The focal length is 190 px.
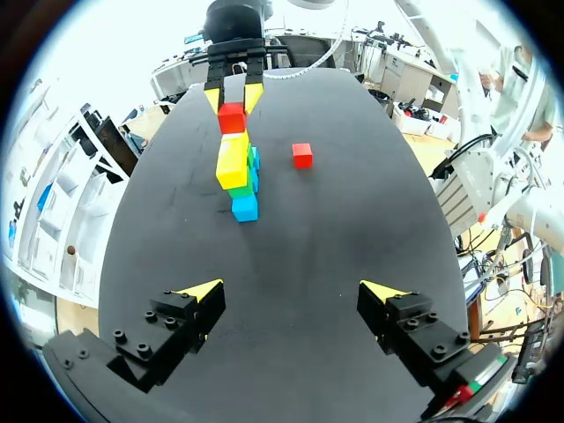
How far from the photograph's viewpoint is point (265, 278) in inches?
8.86

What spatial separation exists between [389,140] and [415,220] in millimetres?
201

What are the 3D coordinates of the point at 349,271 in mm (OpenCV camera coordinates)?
(76, 73, 224)

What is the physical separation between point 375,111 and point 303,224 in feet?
1.294

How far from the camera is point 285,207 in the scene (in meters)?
0.274

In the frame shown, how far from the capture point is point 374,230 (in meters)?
0.250

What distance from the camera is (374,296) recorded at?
0.080m

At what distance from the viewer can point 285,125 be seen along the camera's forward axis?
1.228 ft

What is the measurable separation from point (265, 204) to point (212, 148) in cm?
19.2

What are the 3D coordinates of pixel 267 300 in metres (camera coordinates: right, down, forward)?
(-0.028, 0.105, 0.211)

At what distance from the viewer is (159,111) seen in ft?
2.754

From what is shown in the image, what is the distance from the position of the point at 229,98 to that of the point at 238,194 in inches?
16.70

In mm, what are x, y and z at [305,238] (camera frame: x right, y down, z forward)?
(20, 31, 249)

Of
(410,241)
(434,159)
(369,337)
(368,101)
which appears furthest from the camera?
(434,159)

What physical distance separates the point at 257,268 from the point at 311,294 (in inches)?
3.01

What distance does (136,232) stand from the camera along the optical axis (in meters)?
0.260

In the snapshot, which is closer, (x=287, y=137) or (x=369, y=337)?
(x=369, y=337)

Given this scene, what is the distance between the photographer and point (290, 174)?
0.996 feet

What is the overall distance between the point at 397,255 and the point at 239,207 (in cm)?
23.1

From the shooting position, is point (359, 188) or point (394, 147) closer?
point (359, 188)

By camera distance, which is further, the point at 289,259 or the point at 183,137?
the point at 183,137

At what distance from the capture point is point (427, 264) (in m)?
0.218

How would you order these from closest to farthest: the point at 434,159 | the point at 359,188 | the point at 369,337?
the point at 369,337
the point at 359,188
the point at 434,159
